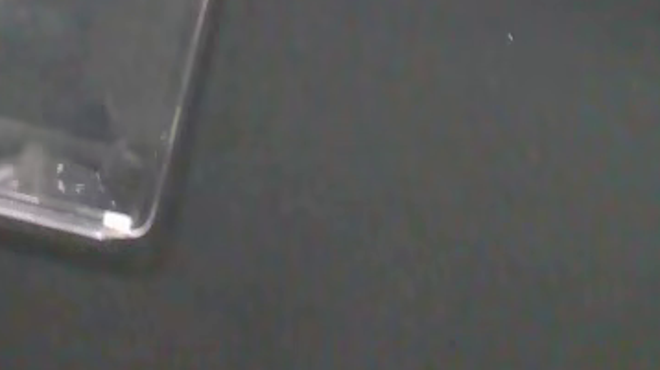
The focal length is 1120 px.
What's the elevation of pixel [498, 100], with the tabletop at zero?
0.0 inches.
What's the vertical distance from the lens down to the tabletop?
11.5 inches.
